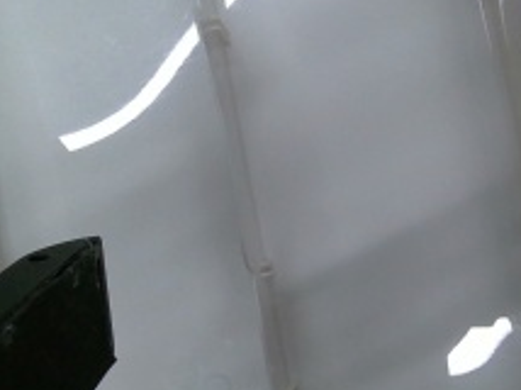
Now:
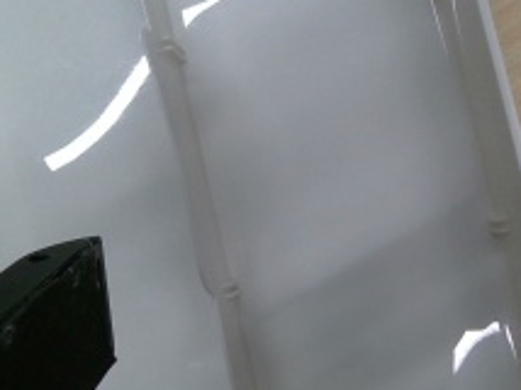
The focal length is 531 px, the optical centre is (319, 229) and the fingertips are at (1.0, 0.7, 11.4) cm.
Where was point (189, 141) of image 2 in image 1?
[229, 121]
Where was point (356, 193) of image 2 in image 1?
[391, 179]
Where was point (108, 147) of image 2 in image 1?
[145, 125]
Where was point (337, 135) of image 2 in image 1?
[375, 121]
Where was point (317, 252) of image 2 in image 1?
[351, 235]
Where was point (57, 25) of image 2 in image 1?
[103, 2]
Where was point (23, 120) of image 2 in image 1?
[63, 95]
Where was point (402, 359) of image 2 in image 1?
[429, 345]
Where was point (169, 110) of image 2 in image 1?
[217, 89]
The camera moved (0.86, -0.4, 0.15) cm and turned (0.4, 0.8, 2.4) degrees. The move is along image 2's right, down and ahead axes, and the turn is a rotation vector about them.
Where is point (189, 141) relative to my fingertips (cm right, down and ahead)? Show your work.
Match in image 1: (229, 121)
Lens distortion: small
With the camera's turn undone = (229, 121) rotated by (-0.4, -0.8, -2.4) degrees = (217, 129)
Parallax in x = 217 - 189 = 28 px
Pixels from centre = 217 - 319 = -102 px
Depth = (focal length * move right - pixels from centre * move ahead) / parallax = (531 * 0.86 - (-102) * 0.15) / 28 = (456.66 - (-15.3)) / 28 = 471.96 / 28 = 16.9 cm
Right of the camera = (x - centre x) * depth / focal length = (189 - 319) * 16.9 / 531 = -4.1 cm
Down from the camera = (y - centre y) * depth / focal length = (141 - 229) * 16.9 / 531 = -2.8 cm
Offset = (right, down, depth) - fingertips = (-4.1, -2.8, 16.9) - (1.0, 0.7, 11.4) = (-5.1, -3.5, 5.5) cm
Would closing now pinch that exact spot? no
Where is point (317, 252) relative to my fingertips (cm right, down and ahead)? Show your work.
Match in image 1: (351, 235)
Lens distortion: small
With the camera's turn undone = (351, 235) rotated by (-0.4, -0.8, -2.4) degrees = (344, 238)
Parallax in x = 344 - 317 = 27 px
Pixels from centre = 344 - 319 = 25 px
Depth = (focal length * move right - pixels from centre * move ahead) / parallax = (531 * 0.86 - 25 * 0.15) / 27 = (456.66 - 3.75) / 27 = 452.91 / 27 = 16.8 cm
Right of the camera = (x - centre x) * depth / focal length = (317 - 319) * 16.8 / 531 = -0.1 cm
Down from the camera = (y - centre y) * depth / focal length = (252 - 229) * 16.8 / 531 = 0.7 cm
Offset = (right, down, depth) - fingertips = (-0.1, 0.7, 16.8) - (1.0, 0.7, 11.4) = (-1.1, 0.0, 5.4) cm
Would closing now pinch that exact spot? no
